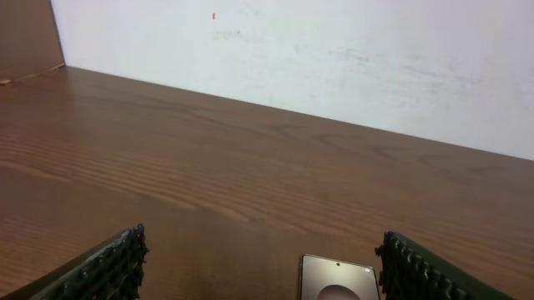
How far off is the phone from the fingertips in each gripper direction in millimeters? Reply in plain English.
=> The fingertips will meet the phone after a gripper-frame move of 65 mm right, 158 mm down and 111 mm forward.
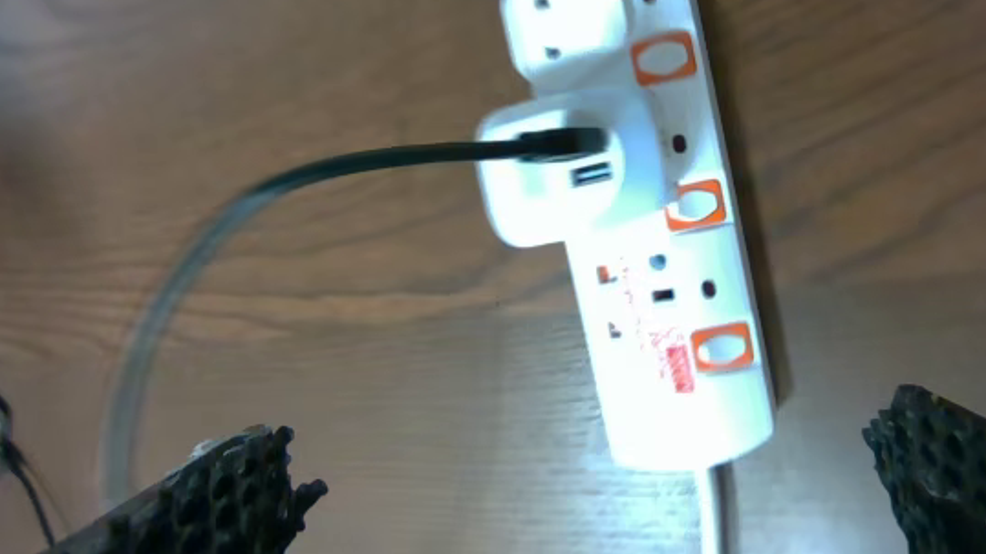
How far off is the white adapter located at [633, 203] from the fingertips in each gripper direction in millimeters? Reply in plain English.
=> The fingertips will meet the white adapter located at [633, 203] after a gripper-frame move of 23 mm right, 0 mm up and 113 mm forward.
